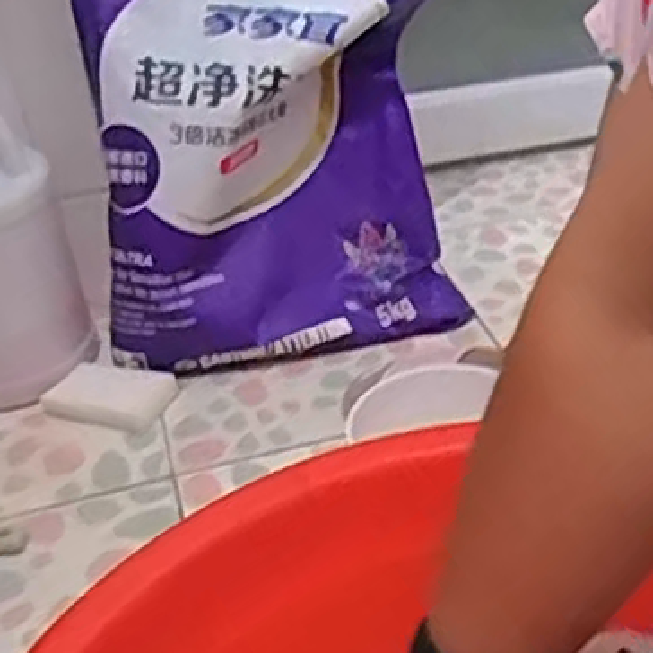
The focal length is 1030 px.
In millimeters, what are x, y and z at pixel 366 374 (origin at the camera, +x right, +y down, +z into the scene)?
(37, 43, 929)

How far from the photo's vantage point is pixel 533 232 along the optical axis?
1167 mm

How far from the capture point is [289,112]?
939mm

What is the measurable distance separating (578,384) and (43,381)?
2.354 feet

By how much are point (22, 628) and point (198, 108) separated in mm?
436

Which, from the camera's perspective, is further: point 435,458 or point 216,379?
point 216,379

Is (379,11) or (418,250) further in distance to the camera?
(418,250)

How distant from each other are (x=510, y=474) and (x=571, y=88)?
1079mm

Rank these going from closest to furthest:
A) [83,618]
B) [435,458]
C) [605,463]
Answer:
1. [605,463]
2. [83,618]
3. [435,458]

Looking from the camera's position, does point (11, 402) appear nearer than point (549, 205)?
Yes

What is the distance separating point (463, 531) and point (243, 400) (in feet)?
1.846

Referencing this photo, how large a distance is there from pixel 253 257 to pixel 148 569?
19.63 inches

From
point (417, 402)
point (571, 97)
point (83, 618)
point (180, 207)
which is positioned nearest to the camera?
point (83, 618)

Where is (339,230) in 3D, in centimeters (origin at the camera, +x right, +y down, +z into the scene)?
(1.3, -9.2, 99.0)

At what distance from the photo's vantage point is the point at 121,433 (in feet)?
2.985

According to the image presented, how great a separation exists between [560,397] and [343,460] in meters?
0.218

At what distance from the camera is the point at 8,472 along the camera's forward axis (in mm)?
892

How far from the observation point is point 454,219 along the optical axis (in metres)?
1.232

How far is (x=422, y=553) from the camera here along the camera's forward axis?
0.556 metres

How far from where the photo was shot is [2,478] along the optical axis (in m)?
0.887

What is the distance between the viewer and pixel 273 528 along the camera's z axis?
0.527 meters

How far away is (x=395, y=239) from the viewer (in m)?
1.001

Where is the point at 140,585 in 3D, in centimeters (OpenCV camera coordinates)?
(-8.8, 12.4, 49.7)
